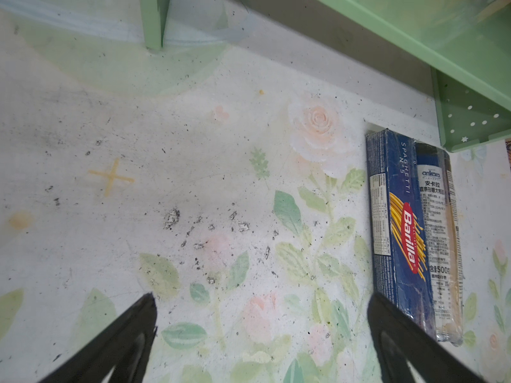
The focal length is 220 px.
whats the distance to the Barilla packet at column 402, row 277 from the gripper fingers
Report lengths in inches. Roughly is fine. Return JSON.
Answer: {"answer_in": 9}
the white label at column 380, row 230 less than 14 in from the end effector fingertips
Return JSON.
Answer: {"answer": true}
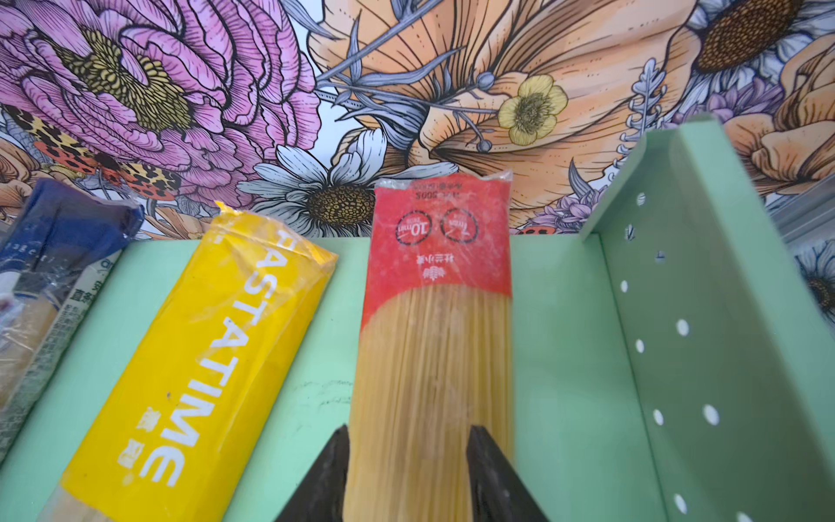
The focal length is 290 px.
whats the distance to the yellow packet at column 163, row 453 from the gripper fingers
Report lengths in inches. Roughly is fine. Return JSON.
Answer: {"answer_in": 5}
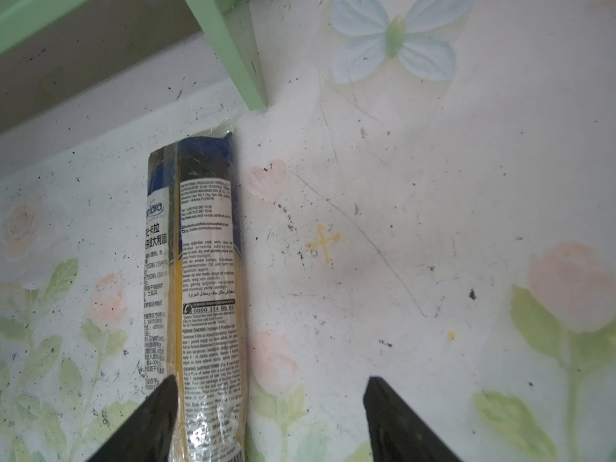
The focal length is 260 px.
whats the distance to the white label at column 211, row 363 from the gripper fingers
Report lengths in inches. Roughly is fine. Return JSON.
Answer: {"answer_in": 3}
